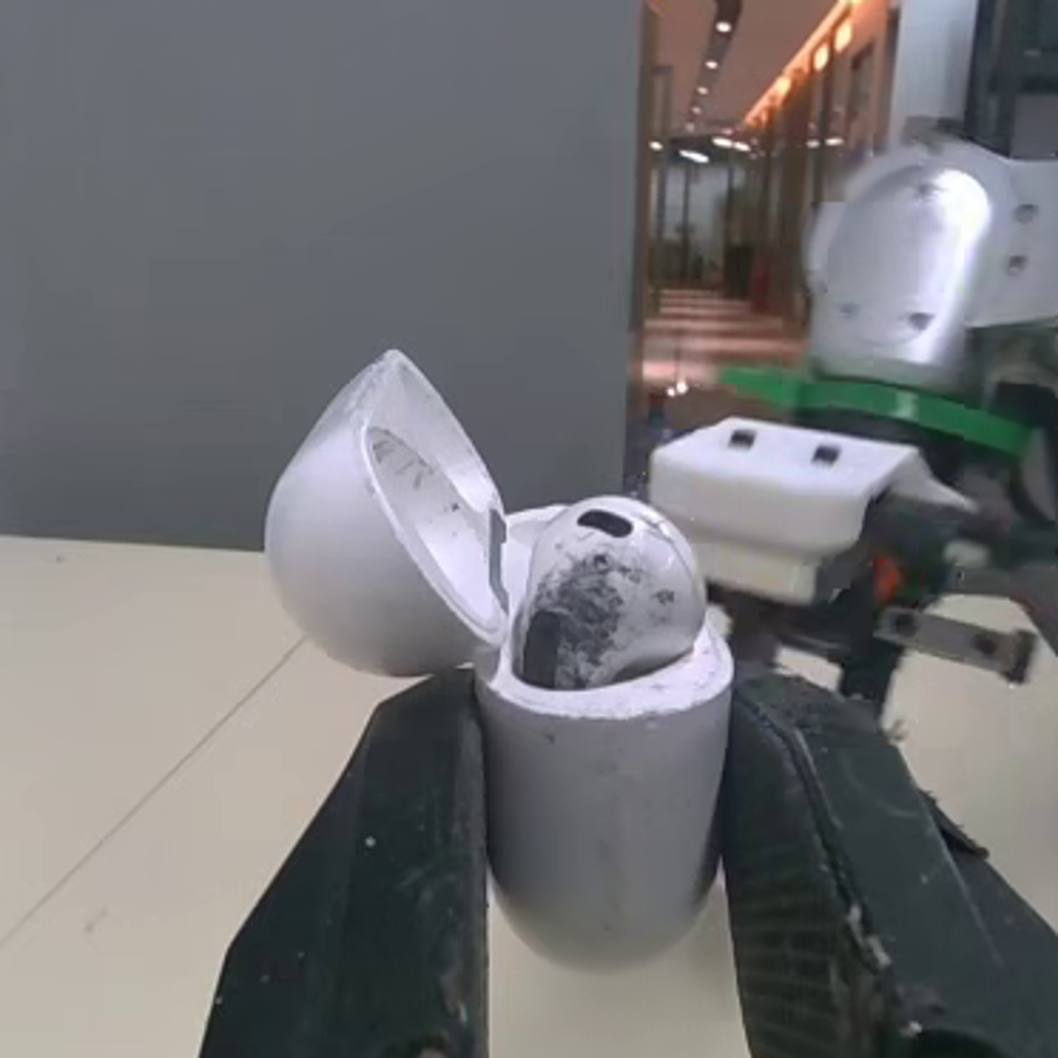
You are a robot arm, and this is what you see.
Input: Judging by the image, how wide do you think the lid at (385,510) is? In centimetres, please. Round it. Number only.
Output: 2
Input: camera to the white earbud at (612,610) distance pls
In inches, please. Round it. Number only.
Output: 3
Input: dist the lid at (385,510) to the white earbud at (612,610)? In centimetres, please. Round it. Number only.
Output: 2
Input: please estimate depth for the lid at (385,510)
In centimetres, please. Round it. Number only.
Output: 8
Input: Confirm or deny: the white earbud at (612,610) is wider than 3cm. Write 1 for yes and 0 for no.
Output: 0
